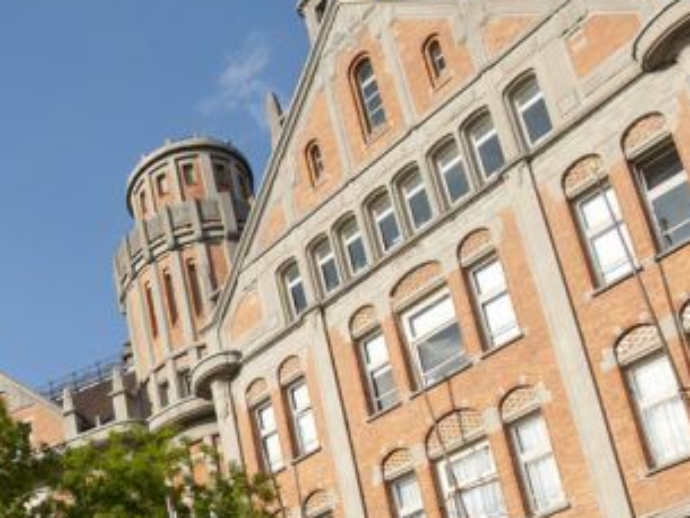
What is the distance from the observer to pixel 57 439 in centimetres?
3911

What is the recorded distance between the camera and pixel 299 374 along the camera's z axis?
3119 centimetres

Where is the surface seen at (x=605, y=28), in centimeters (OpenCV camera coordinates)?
(531, -476, 2578)

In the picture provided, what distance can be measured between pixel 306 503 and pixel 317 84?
1072 cm

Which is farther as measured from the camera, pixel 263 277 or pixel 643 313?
pixel 263 277

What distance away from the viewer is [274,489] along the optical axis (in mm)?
29562

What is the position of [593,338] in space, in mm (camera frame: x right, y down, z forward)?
(4794, 1526, 24562)

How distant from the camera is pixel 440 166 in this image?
94.5 ft

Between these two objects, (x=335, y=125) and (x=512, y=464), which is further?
(x=335, y=125)

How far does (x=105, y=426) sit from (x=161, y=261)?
13667 mm

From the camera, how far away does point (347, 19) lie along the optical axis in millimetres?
31780

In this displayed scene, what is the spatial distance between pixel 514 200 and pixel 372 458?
6.86 meters

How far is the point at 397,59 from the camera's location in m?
30.2

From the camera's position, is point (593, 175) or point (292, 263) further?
point (292, 263)

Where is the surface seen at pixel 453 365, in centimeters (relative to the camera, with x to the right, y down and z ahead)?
(234, 232, 2738)

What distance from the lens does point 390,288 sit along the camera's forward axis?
29.0 metres

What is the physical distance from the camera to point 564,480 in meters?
24.6

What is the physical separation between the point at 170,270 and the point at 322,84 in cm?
1977

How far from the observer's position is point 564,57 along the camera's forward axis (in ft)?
86.5

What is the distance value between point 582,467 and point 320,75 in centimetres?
1288

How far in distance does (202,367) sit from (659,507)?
14.1 m
